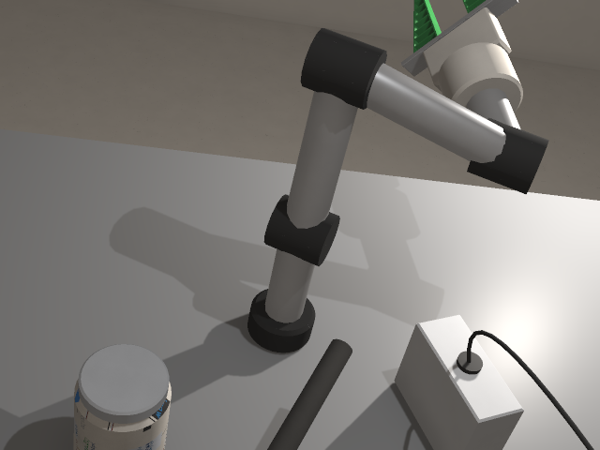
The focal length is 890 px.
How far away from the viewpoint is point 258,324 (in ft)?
3.06

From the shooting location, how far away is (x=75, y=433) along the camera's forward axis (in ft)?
2.51

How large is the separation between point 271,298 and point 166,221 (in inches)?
8.32

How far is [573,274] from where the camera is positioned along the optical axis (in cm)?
112.6

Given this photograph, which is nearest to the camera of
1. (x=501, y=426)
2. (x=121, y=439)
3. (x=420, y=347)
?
(x=121, y=439)

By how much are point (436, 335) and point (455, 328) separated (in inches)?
0.93

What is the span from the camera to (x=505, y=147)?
79.4 centimetres

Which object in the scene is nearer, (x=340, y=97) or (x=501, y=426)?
(x=340, y=97)

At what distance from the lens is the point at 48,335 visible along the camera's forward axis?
0.91 meters

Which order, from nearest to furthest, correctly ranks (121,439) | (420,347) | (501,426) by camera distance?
(121,439) → (501,426) → (420,347)

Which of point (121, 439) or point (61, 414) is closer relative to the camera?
point (121, 439)

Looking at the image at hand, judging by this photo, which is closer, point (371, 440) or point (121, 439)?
point (121, 439)

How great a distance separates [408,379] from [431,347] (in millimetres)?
67

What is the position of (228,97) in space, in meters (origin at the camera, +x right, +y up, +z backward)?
(-0.214, 0.379, -2.662)

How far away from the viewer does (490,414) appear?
813 mm

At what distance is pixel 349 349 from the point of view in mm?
806

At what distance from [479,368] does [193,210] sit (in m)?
0.42

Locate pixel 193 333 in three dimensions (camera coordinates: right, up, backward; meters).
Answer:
(-0.113, -0.115, -0.948)

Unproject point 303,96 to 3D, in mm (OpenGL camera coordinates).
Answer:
(10, 396, -2739)

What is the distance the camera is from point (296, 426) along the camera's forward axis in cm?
75.1

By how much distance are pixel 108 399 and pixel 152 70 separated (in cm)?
209.1

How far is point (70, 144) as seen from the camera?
1144 mm

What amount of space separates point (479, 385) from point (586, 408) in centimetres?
19.7
